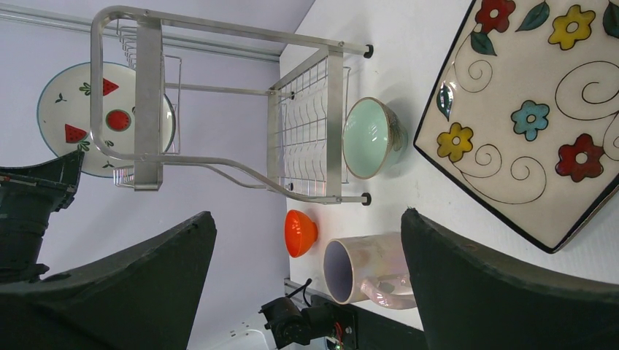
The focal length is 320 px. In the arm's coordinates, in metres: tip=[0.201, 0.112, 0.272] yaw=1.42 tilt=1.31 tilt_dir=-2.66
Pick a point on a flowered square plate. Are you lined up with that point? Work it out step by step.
Flowered square plate: at (517, 135)
Spot straight below the gripper: (588, 201)
Error right in the image ≈ -0.060 m
Error up in the image ≈ 0.061 m
Image right, in the arm's axes = (cos(yaw), sin(yaw)) = (cos(1.42), sin(1.42)) = (0.150, 0.989)
Image up, in the arm's axes = (-sin(yaw), cos(yaw)) = (-0.989, 0.150)
Move = error right * image right + error up * image up = -0.060 * (0.150, 0.989) + 0.061 * (-0.989, 0.150) = (-0.069, -0.050) m
Goal = tip + move = (0.201, 0.112) + (-0.069, -0.050) = (0.132, 0.062) m
Length of the move = sqrt((-0.069)^2 + (-0.050)^2) = 0.085 m
Lined up (within 0.02 m)? 0.085 >= 0.02, so no
